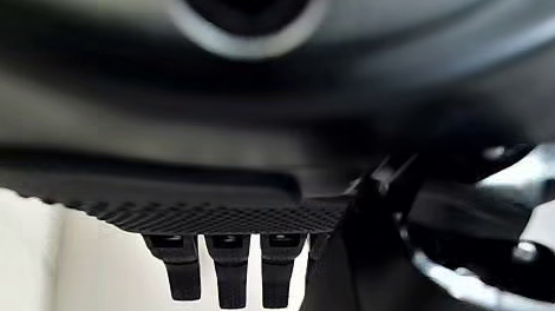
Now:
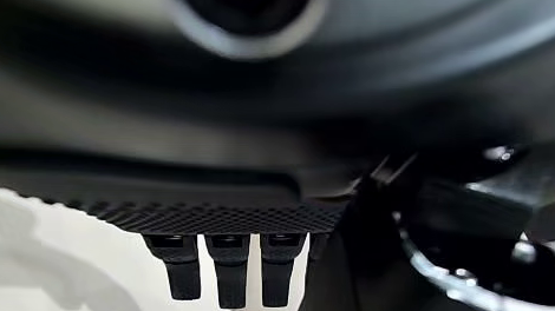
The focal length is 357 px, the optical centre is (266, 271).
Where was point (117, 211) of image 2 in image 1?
on the gripper
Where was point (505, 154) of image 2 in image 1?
moved
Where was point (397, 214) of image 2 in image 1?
on the gripper
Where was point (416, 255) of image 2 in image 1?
on the gripper
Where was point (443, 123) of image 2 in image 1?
on the gripper
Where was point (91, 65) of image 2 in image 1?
on the gripper
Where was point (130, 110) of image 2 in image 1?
on the gripper
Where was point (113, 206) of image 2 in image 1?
on the gripper
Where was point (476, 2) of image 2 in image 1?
on the gripper
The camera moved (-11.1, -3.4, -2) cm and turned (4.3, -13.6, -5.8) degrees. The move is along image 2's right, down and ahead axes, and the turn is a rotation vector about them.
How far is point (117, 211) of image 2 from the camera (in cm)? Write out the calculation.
Match in image 1: it moves with the camera, so can't triangulate
Estimated depth ≈ 7.7 cm
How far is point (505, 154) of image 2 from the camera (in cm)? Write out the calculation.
Match in image 1: it moved, so can't triangulate
Estimated depth ≈ 5.3 cm
